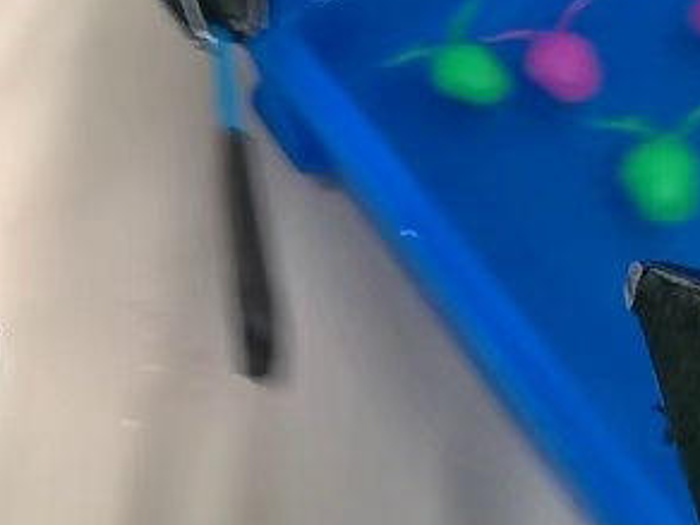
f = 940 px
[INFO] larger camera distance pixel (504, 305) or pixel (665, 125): pixel (665, 125)
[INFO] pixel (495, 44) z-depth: 0.280m
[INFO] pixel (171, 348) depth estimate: 0.280m
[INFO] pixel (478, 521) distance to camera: 0.234m
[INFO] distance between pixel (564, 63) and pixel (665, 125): 0.032m
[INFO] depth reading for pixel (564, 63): 0.266m
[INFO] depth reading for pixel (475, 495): 0.237m
